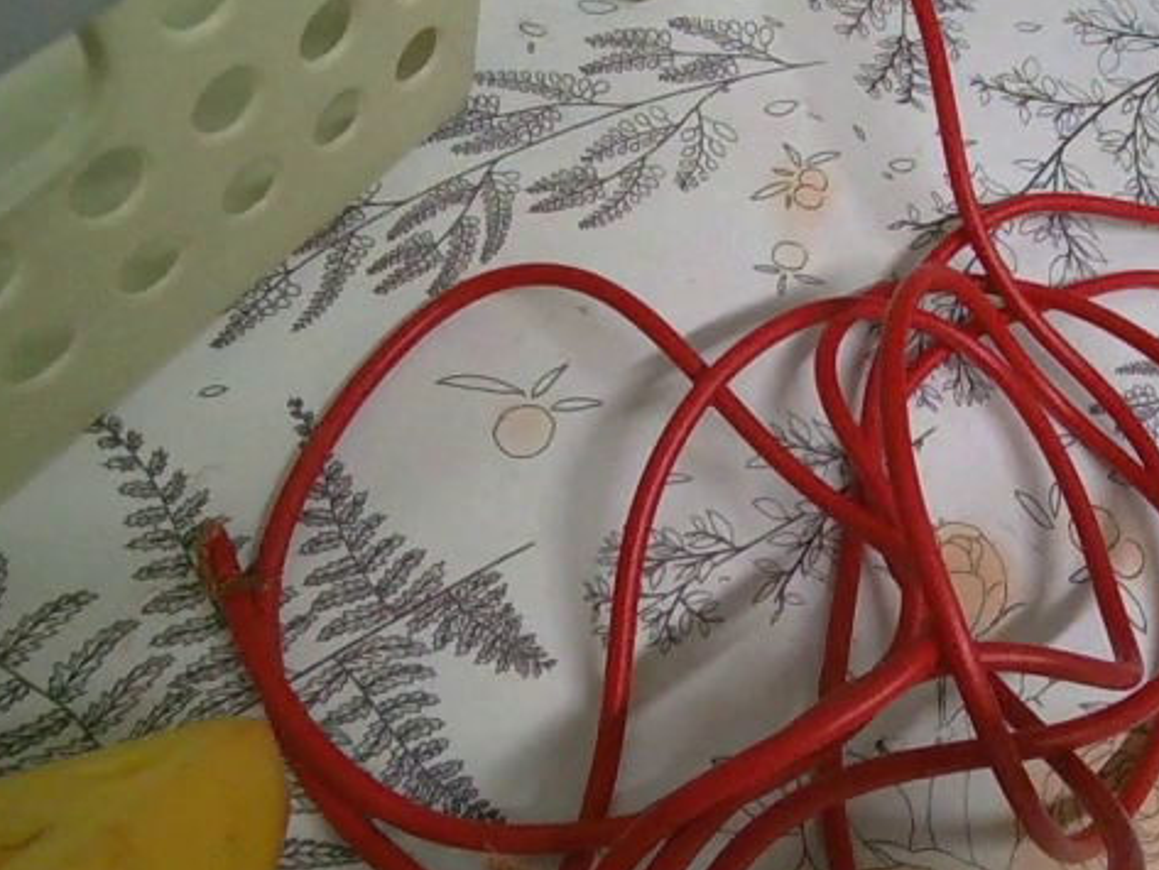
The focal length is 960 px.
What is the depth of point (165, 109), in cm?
9.3
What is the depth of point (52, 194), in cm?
8.7
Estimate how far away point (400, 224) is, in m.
0.141
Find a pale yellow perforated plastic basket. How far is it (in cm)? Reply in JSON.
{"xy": [287, 45], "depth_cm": 10.2}
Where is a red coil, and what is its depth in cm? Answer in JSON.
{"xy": [608, 861], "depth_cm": 10.2}
